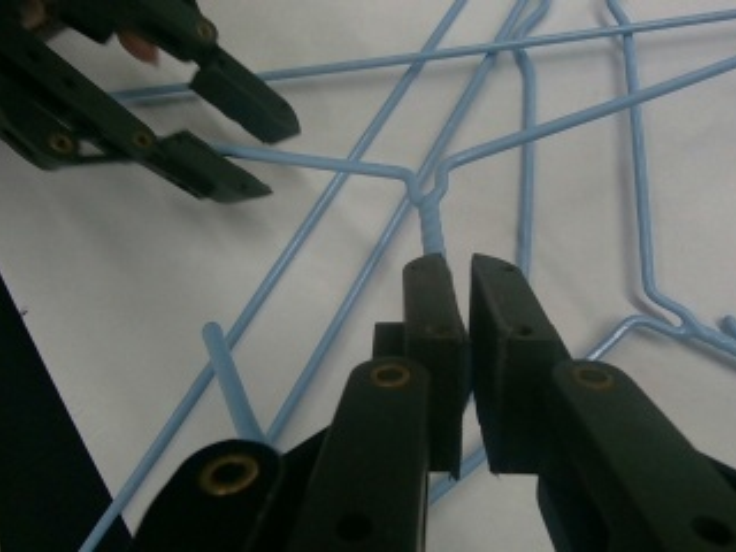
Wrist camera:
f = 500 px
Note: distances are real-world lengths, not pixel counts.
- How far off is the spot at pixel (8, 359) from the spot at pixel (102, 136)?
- approx. 4.8 in
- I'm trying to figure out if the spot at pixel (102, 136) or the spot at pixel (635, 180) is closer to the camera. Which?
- the spot at pixel (102, 136)
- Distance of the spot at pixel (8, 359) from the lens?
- approx. 8.8 in
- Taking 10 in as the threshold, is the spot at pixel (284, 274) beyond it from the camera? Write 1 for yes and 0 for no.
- 0
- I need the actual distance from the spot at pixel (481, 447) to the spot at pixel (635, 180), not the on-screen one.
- approx. 5.0 in
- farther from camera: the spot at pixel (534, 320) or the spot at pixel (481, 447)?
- the spot at pixel (481, 447)
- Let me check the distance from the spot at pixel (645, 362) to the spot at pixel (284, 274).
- approx. 5.8 in
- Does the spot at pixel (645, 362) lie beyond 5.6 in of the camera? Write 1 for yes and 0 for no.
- 1
